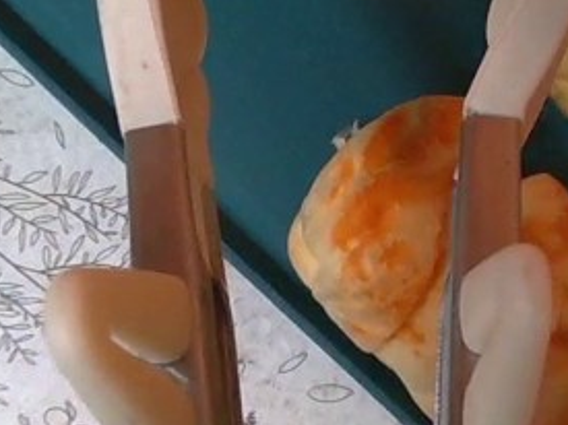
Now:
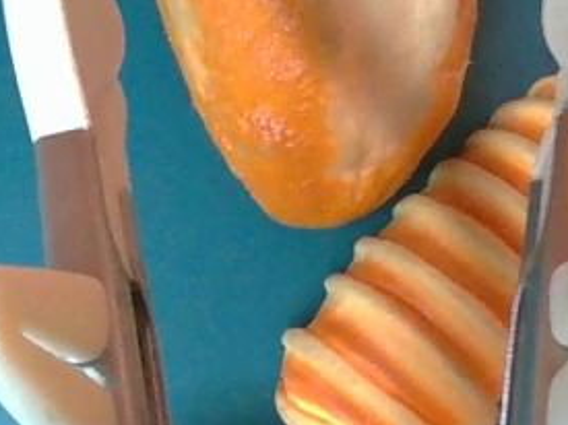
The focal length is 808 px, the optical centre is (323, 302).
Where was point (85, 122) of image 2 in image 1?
moved
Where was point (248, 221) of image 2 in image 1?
out of view
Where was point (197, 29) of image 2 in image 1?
out of view
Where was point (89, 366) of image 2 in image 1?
moved
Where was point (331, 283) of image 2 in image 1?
out of view
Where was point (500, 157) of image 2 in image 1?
out of view
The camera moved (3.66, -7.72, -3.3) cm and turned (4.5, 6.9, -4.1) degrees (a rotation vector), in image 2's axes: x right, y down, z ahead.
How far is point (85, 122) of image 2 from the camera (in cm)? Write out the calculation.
Same point in image 1: it moved, so can't triangulate
Estimated depth: about 8.8 cm
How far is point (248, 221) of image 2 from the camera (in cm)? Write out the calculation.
Same point in image 1: out of view, so can't triangulate
Estimated depth: about 25.9 cm
